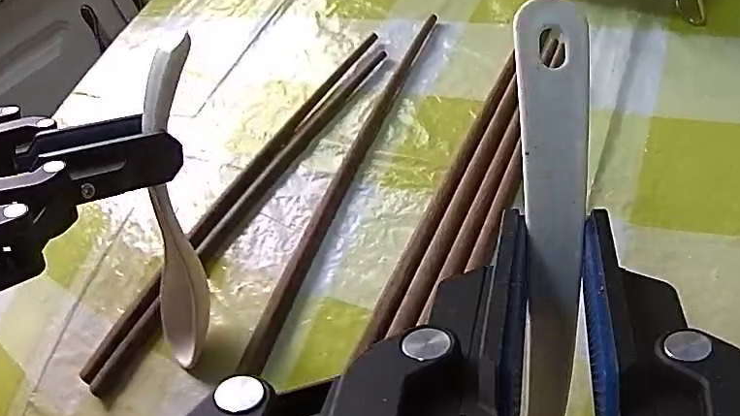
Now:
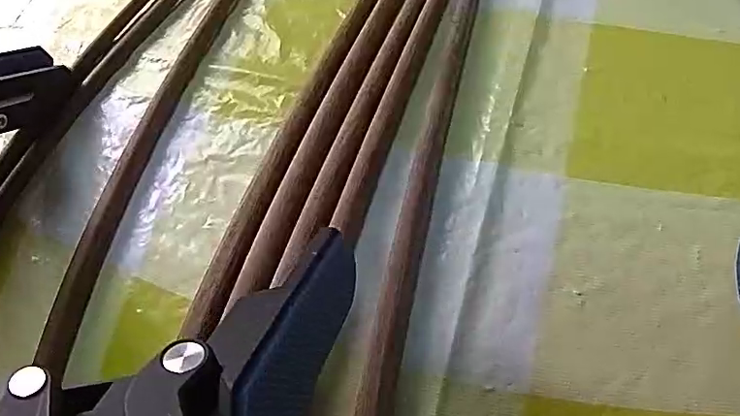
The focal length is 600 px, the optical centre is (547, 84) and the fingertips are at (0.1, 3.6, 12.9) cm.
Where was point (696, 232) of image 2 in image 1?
[716, 259]
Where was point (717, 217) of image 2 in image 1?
[731, 250]
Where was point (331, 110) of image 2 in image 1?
[468, 184]
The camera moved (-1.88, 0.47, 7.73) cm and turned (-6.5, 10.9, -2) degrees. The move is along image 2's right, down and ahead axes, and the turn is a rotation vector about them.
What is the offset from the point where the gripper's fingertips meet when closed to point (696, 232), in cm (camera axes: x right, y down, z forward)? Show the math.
Match in image 1: (716, 259)
Lens distortion: small
Corrected for the turn = (716, 259) rotated by (6.5, -10.9, 2) degrees = (590, 186)
Shift in x = 590 - 696 = -106 px
Pixels from centre = 590 - 547 = 43 px
Depth = (focal length · move right - pixels from centre · move ahead) / shift = (600 · (-1.88) - 43 · 7.73) / (-106) = (-1128 - 332.39) / (-106) = -1460.39 / (-106) = 13.8 cm
Right of the camera ≈ 3.6 cm
Down from the camera ≈ 3.6 cm
From the fingertips = (right, down, depth) - fingertips = (3.6, 3.6, 13.8) - (0.1, 3.6, 12.9) = (3.5, 0.0, 0.9) cm
Between the fingers? maybe
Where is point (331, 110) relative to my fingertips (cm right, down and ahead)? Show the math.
Match in image 1: (468, 184)
Lens distortion: too large to triangulate
Depth by eye ≈ 16.5 cm
Right of the camera ≈ -6.2 cm
Down from the camera ≈ 0.7 cm
From the fingertips = (right, down, depth) - fingertips = (-6.2, 0.7, 16.5) - (0.1, 3.6, 12.9) = (-6.3, -2.9, 3.6) cm
Between the fingers? no
